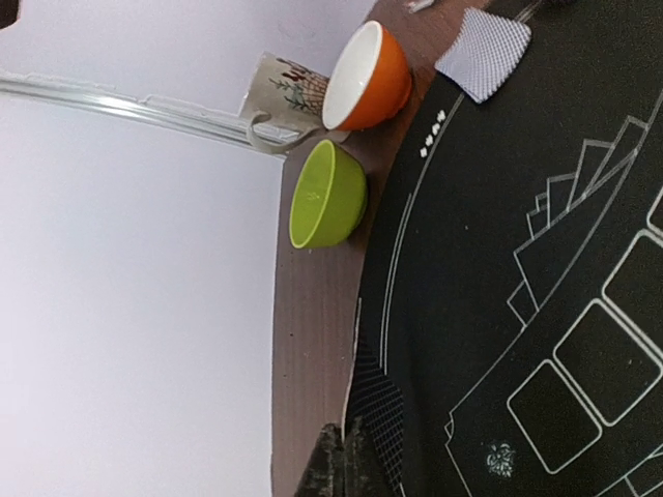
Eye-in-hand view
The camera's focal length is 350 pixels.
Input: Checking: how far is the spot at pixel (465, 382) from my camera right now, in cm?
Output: About 17.9 cm.
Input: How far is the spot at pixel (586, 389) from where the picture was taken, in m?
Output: About 0.114 m.
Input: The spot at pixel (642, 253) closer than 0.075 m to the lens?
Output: No.
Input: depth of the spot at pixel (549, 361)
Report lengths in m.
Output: About 0.136 m.
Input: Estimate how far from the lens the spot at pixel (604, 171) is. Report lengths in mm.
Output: About 125 mm.
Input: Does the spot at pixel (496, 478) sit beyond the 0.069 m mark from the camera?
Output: Yes.
